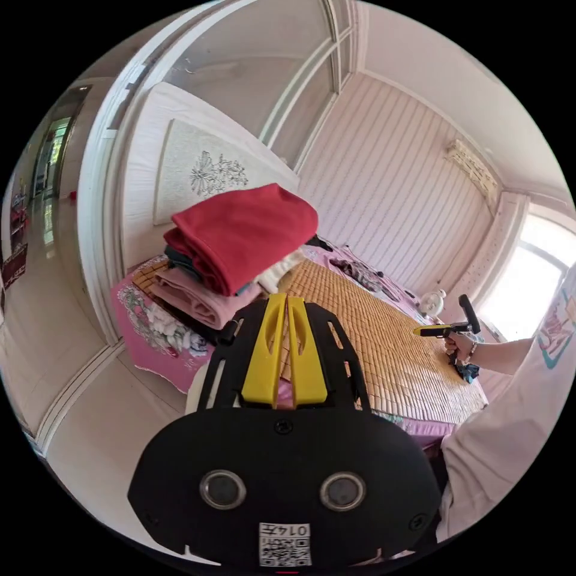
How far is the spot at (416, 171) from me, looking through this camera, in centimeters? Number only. 146.9
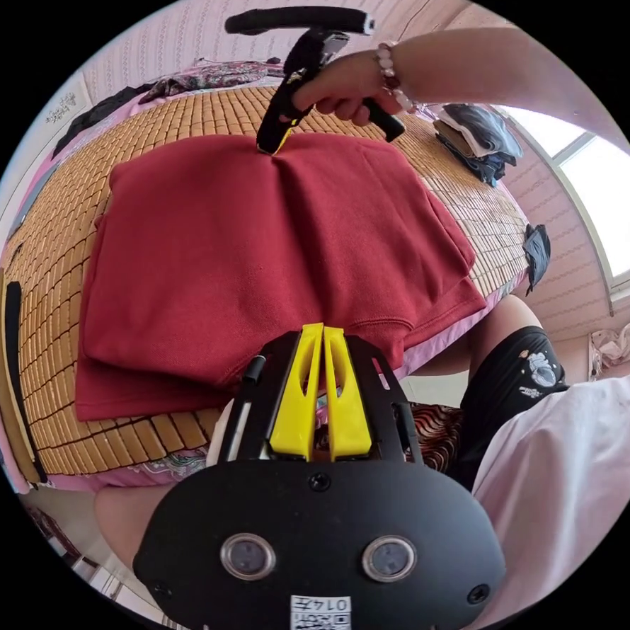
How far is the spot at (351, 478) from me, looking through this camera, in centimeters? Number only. 4.3
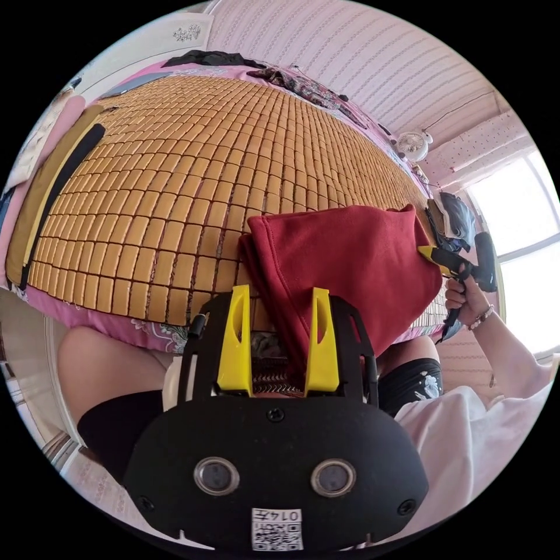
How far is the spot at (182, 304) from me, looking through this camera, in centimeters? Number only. 16.6
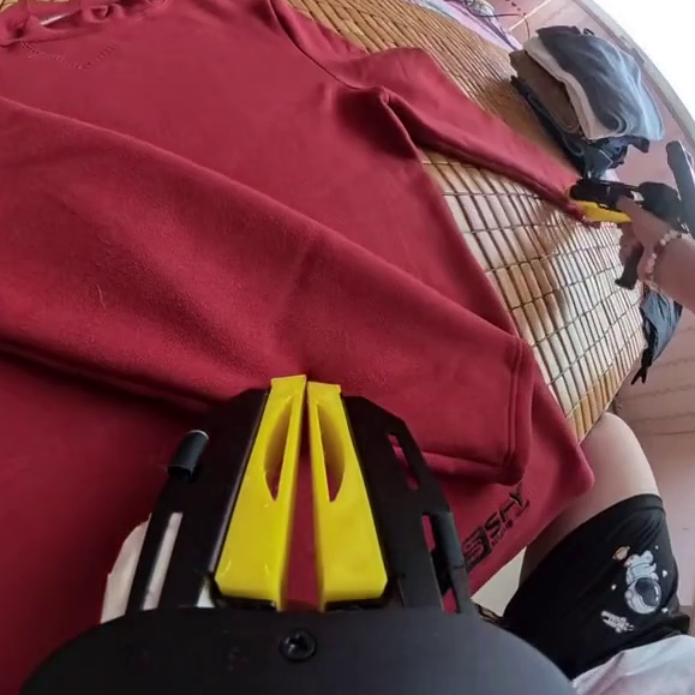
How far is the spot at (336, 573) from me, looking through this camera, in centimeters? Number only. 5.9
